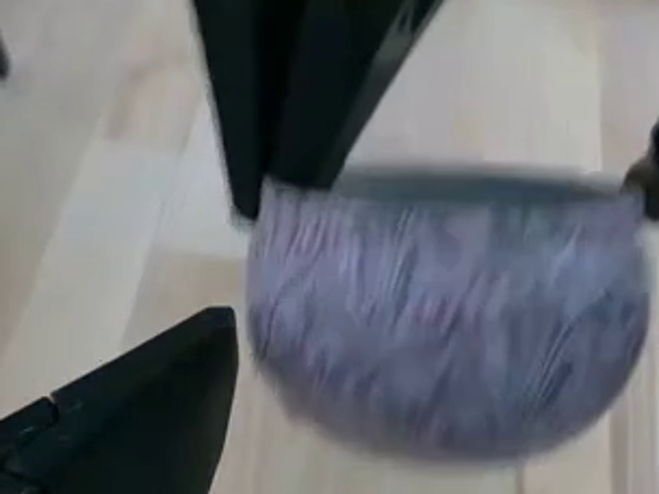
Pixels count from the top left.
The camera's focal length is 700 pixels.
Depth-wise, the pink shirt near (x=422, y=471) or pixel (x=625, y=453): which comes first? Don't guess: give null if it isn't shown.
null
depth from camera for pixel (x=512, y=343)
8.6 centimeters
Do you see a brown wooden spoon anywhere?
no
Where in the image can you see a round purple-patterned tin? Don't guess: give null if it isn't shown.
(x=443, y=328)
